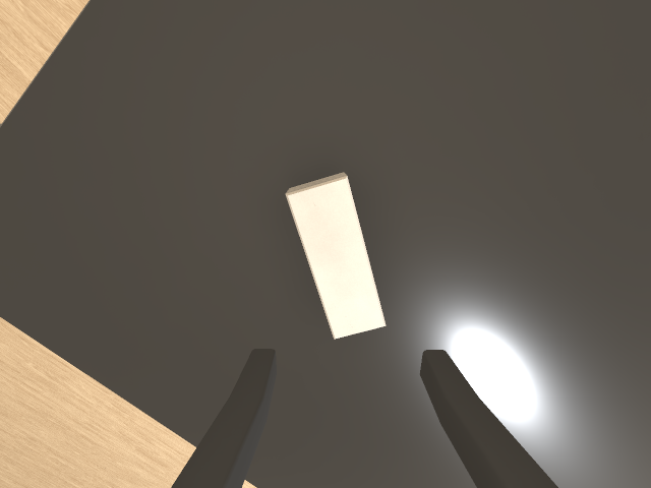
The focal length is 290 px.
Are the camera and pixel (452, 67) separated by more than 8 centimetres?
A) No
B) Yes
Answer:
B
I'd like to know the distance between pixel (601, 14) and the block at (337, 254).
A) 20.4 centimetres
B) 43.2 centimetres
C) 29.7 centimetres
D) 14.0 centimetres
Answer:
A
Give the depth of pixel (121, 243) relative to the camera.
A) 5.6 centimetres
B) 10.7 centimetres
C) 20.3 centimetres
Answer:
C
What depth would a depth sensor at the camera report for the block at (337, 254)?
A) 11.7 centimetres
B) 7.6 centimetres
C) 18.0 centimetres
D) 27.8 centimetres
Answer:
C
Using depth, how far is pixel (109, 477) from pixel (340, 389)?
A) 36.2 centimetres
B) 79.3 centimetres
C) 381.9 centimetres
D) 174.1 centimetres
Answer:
D
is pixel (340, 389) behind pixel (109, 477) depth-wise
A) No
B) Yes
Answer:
A
